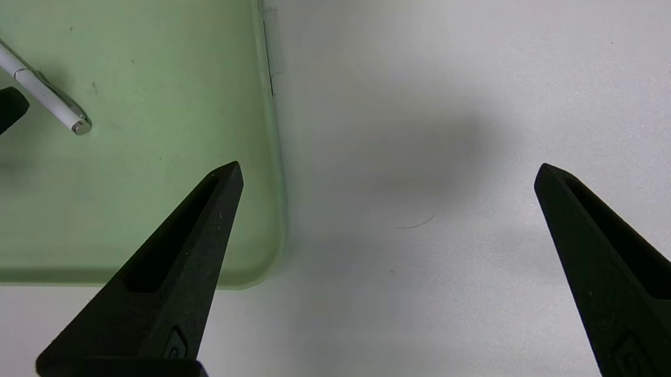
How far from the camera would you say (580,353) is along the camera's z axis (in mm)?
181

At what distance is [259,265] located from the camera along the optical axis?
0.217 metres

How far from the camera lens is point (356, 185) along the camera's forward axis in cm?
19.7

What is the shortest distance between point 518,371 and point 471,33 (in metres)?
0.168

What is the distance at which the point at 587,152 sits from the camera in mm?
168

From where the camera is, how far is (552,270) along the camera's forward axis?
0.179 metres

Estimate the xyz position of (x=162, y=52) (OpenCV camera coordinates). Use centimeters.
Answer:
(-9.0, -7.2, 20.9)

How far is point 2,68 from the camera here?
8.95 inches

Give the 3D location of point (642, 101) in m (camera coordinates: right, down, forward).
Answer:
(0.132, -0.038, 0.160)

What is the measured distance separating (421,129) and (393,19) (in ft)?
0.173

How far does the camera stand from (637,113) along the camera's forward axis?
0.161 metres

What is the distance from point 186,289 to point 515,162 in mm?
151

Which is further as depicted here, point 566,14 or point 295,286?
point 295,286

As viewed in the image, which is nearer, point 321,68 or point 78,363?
point 78,363

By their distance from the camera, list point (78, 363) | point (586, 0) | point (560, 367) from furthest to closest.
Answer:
point (560, 367) → point (586, 0) → point (78, 363)

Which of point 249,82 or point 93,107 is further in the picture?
point 93,107

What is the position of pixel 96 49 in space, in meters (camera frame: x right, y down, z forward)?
(-0.130, -0.076, 0.218)

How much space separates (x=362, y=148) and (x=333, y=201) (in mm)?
31

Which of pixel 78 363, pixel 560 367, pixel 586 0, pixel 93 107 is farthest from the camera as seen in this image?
pixel 93 107

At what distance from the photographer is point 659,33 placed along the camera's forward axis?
15.5 cm

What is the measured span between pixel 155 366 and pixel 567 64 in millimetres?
185

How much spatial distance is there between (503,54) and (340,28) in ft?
0.251

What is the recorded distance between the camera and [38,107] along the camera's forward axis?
235 mm
